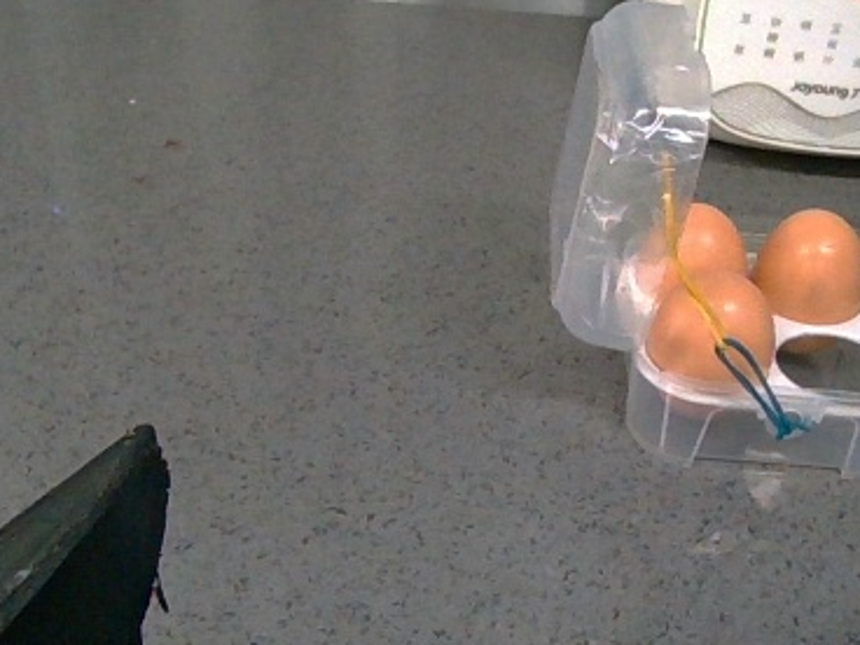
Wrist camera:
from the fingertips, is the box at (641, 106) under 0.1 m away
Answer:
No.
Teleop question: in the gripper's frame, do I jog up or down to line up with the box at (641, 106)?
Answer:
Down.
